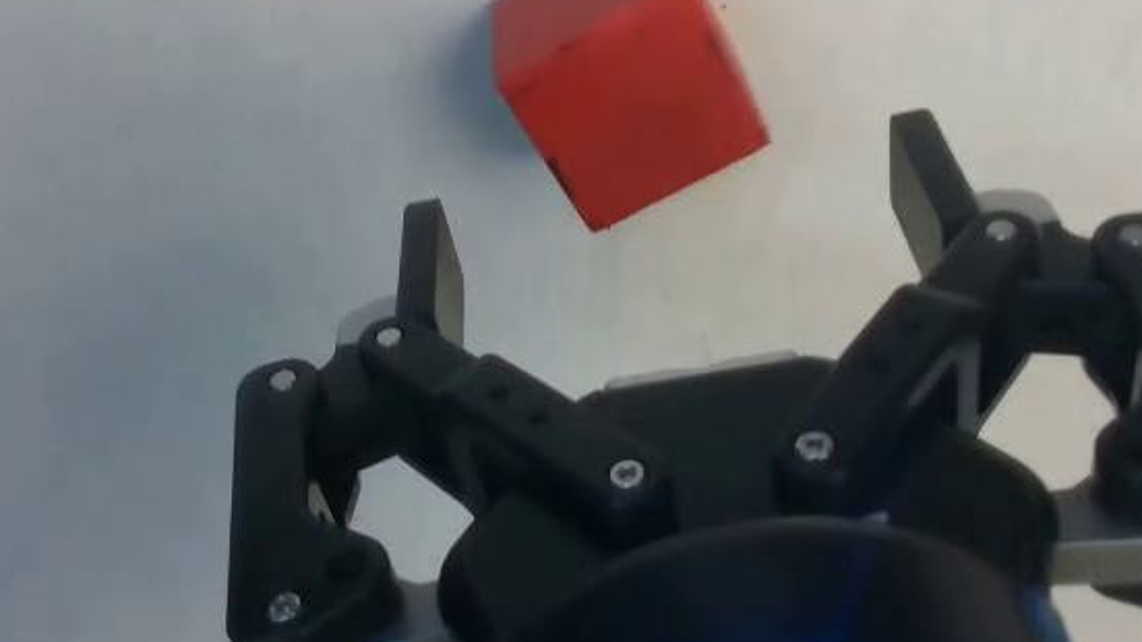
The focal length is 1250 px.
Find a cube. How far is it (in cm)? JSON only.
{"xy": [627, 67], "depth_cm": 28.8}
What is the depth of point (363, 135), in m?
0.353
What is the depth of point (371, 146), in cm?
35.5
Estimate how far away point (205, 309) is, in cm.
38.6
